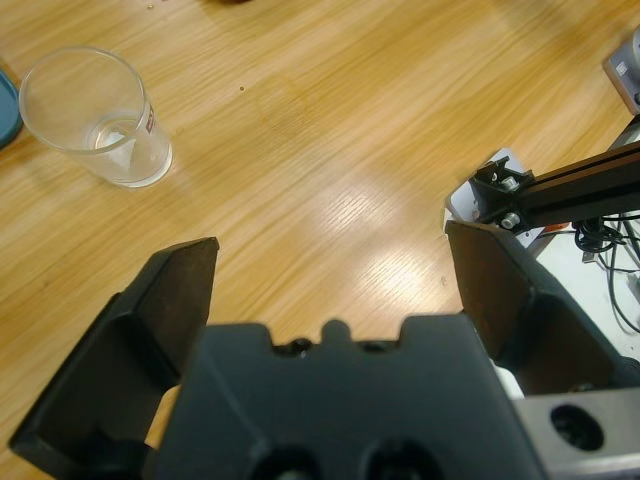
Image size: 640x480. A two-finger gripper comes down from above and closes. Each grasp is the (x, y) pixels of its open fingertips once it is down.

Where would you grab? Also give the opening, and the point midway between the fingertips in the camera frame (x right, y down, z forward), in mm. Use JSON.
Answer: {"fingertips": [[44, 158], [154, 83]], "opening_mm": 90, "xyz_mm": [-158, -98, 205]}

